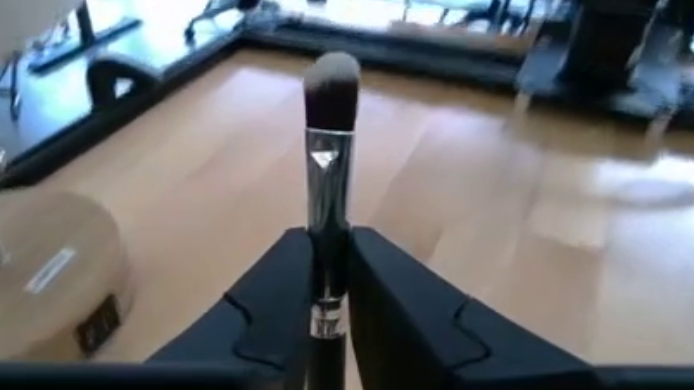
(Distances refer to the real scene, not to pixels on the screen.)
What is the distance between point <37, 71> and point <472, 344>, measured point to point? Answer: 3.171 metres
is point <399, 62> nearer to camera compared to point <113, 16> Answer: yep
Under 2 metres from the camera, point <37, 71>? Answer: nope
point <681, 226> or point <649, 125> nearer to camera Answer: point <681, 226>
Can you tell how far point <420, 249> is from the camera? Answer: 0.370 metres
